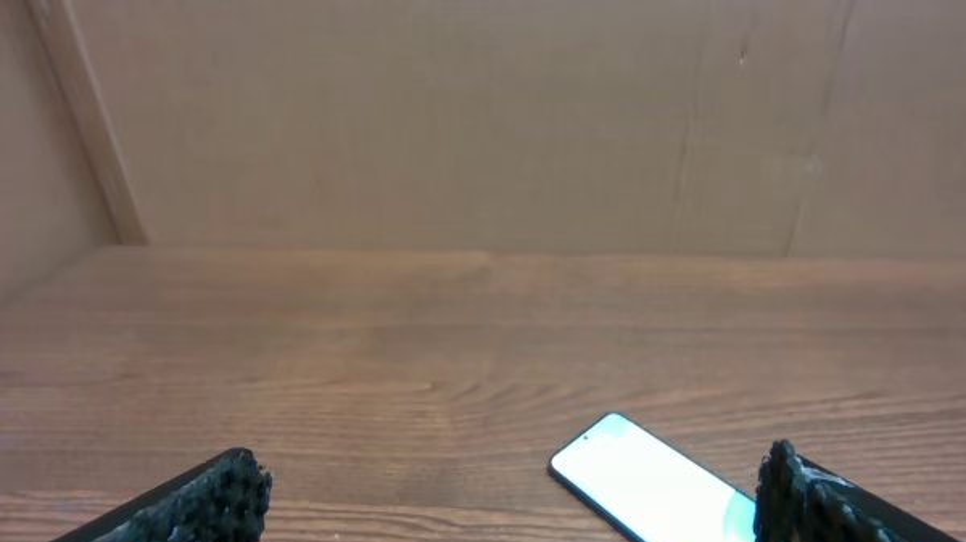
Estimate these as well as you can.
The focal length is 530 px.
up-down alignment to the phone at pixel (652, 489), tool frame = 191 mm down.
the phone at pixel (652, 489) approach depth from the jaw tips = 175 mm.
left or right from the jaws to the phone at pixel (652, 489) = Right.
